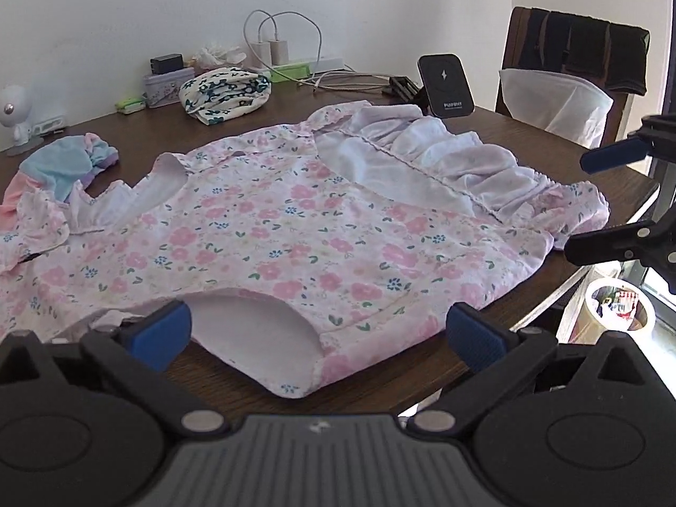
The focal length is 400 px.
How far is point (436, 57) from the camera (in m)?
0.482
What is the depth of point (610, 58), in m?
0.672
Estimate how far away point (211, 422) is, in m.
0.059
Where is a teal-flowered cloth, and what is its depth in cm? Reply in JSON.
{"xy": [221, 95], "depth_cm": 61.4}
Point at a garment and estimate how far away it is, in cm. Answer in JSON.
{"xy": [321, 246], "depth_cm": 28.4}
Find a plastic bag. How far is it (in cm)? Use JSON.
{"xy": [554, 102], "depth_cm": 71.4}
